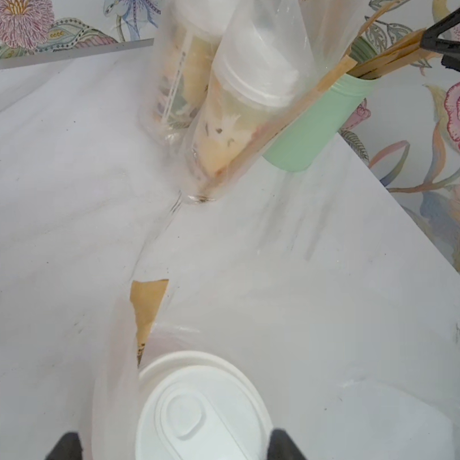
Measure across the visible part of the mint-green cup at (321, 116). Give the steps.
Actual size ≈ 14.6 cm
Opposite edges: (279, 168), (355, 77)
Size in pixels = √((355 − 279)² + (168 − 77)²) = 119 px
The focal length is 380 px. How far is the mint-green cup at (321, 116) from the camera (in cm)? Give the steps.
Depth = focal length × actual size / size in pixels = 380 × 14.6 / 119 = 46.6 cm
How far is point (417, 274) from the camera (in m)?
0.538
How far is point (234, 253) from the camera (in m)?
0.464
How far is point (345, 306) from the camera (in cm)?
47.5
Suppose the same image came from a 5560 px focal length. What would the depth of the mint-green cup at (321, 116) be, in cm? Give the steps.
Depth = focal length × actual size / size in pixels = 5560 × 14.6 / 119 = 682.2 cm
